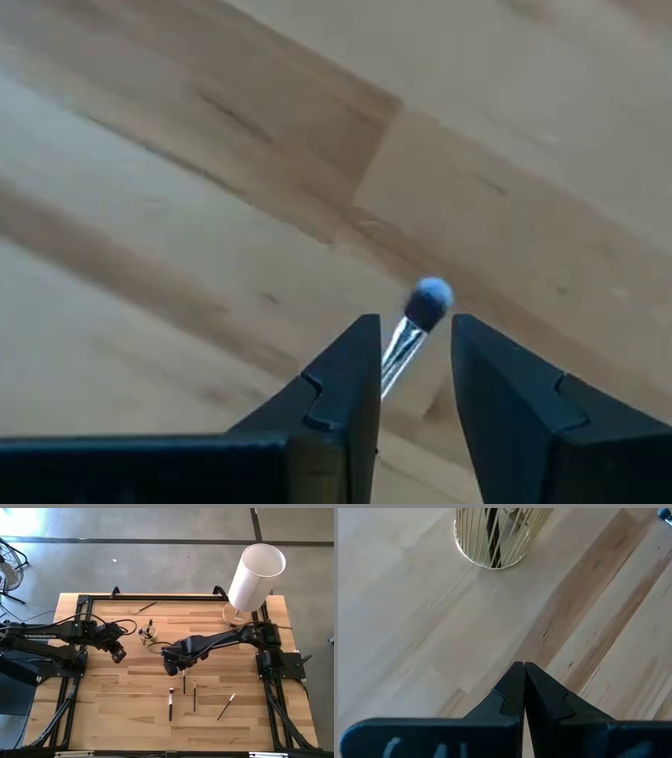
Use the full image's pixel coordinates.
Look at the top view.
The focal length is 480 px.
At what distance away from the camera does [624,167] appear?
0.120 meters

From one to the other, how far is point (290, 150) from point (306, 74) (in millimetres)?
20

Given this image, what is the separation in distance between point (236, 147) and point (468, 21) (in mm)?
67

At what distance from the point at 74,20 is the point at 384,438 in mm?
144

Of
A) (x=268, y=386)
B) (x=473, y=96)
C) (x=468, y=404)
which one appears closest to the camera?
(x=468, y=404)

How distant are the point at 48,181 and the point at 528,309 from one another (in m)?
0.138

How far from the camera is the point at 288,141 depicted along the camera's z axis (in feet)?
0.420

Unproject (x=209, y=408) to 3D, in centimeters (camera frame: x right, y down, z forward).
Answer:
(-3.8, 4.8, 15.1)

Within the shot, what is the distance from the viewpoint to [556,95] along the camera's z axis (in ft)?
0.386

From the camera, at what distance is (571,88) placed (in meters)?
0.117

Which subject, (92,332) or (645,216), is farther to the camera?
(92,332)

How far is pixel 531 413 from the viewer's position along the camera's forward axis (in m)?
0.063

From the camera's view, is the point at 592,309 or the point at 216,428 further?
the point at 216,428

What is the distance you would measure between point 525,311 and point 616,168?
0.148 feet

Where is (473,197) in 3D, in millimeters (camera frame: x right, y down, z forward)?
(37, -15, 126)

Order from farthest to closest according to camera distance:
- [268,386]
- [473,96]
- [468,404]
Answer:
[268,386], [473,96], [468,404]

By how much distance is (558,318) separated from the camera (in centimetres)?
13.2

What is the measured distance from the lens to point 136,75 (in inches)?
5.05

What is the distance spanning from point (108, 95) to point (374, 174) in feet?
0.239

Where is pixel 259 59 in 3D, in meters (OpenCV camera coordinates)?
(-0.019, -0.049, 0.124)

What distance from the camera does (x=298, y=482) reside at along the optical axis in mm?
36

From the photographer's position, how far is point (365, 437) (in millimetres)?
73

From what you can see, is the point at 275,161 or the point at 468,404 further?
the point at 275,161
